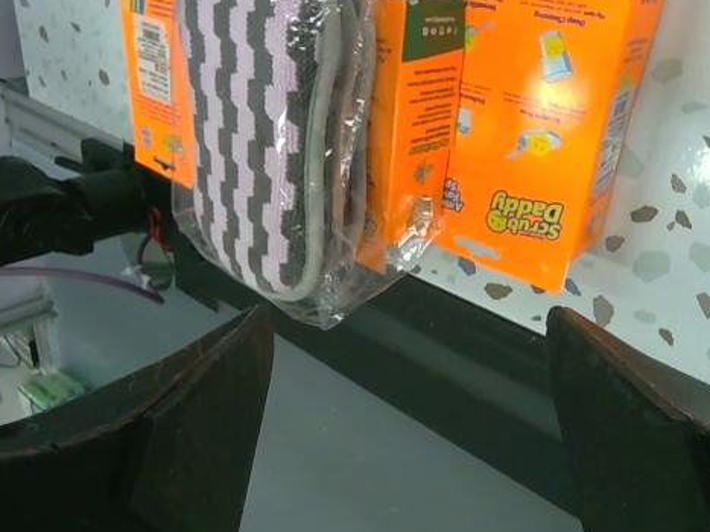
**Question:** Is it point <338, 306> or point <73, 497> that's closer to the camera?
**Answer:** Point <338, 306> and point <73, 497> differ in depth, and the closer of them is point <73, 497>.

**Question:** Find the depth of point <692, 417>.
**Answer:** The range from the camera to point <692, 417> is 2.9 inches.

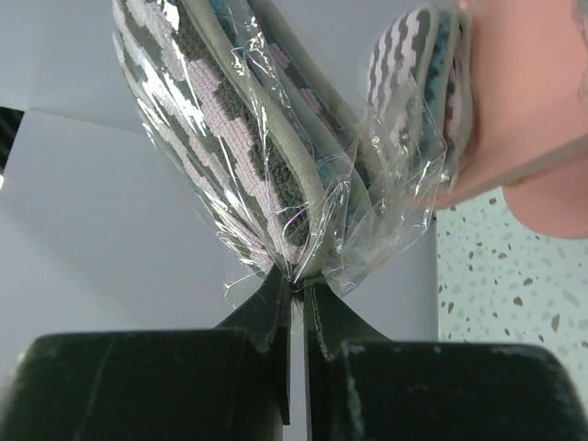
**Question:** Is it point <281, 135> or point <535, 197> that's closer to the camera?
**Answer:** Point <281, 135> and point <535, 197> differ in depth, and the closer of them is point <281, 135>.

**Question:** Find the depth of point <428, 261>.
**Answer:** The range from the camera to point <428, 261> is 34.6 inches.

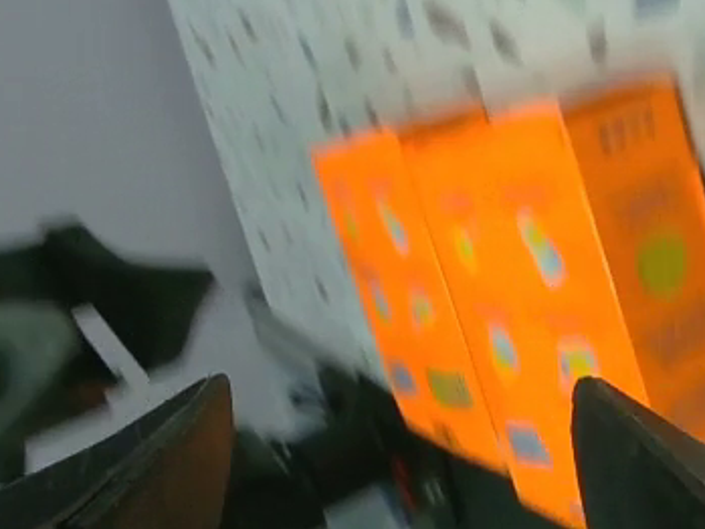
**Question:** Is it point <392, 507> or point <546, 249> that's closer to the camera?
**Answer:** Point <392, 507> and point <546, 249> differ in depth, and the closer of them is point <546, 249>.

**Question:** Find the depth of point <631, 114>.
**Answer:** The range from the camera to point <631, 114> is 8.7 inches.

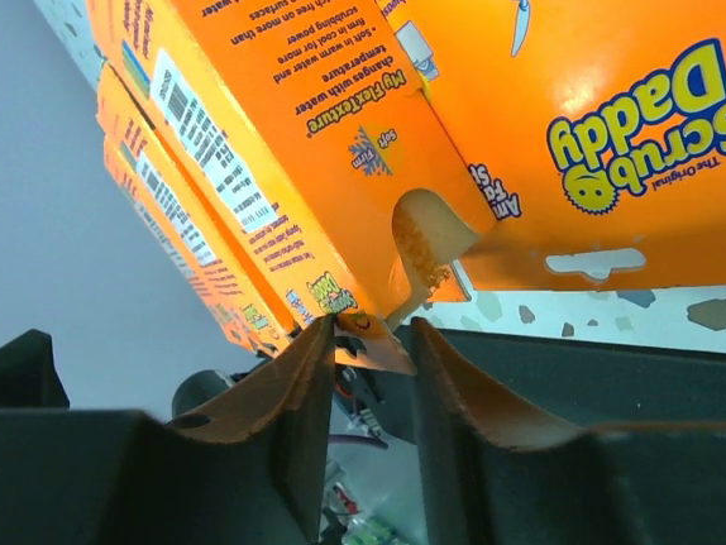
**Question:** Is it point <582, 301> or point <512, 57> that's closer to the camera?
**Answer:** Point <582, 301> and point <512, 57> differ in depth, and the closer of them is point <512, 57>.

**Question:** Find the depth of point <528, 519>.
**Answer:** The range from the camera to point <528, 519> is 1.8 inches.

